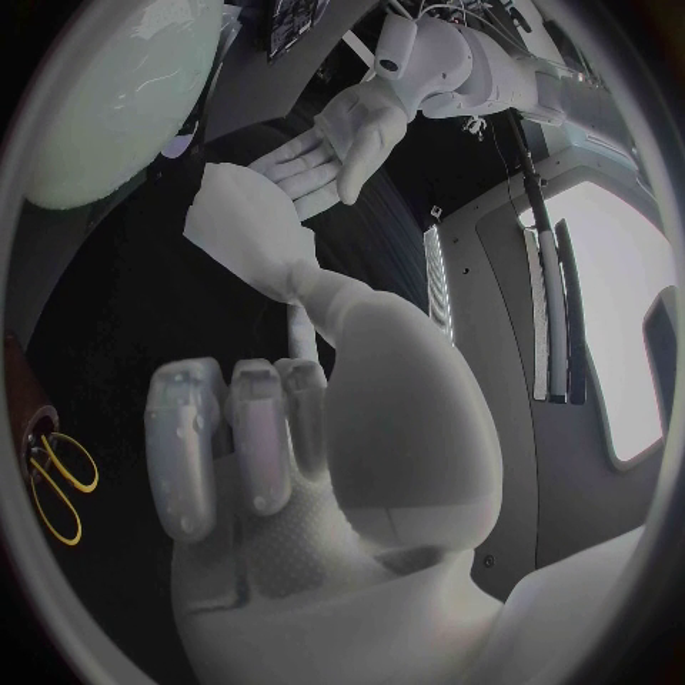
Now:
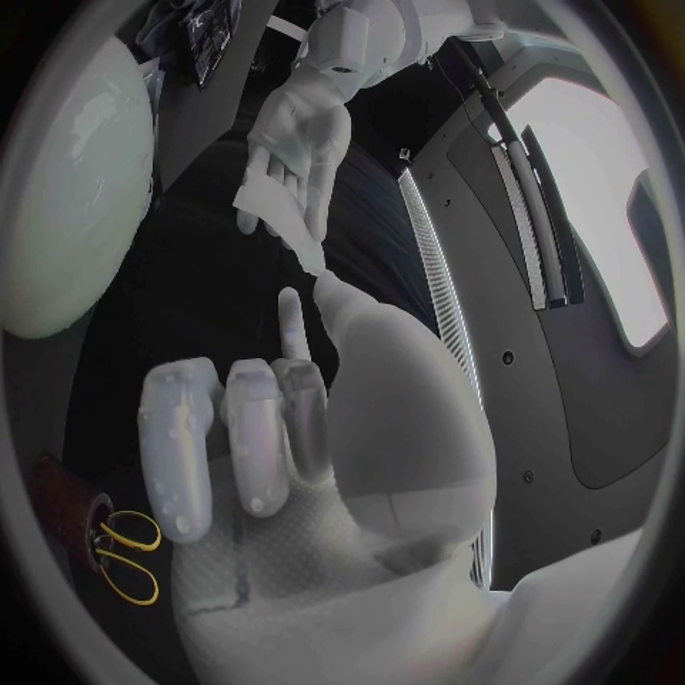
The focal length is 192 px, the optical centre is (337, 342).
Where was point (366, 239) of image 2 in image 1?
[381, 276]
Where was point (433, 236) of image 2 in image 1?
[445, 298]
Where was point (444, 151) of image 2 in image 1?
[474, 222]
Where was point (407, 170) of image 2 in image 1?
[435, 228]
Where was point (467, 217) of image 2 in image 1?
[481, 291]
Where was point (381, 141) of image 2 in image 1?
[417, 191]
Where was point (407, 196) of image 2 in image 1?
[429, 251]
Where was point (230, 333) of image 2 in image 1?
[228, 311]
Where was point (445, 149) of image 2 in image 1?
[476, 220]
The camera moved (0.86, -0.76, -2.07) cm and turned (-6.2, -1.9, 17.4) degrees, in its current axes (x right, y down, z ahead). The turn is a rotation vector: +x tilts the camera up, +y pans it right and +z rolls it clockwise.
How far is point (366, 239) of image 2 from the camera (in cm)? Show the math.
In image 1: (381, 276)
Lens distortion: too large to triangulate
Estimated depth ≈ 126.8 cm
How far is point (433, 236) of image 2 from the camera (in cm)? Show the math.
In image 1: (445, 298)
Lens distortion: too large to triangulate
Estimated depth ≈ 169.5 cm
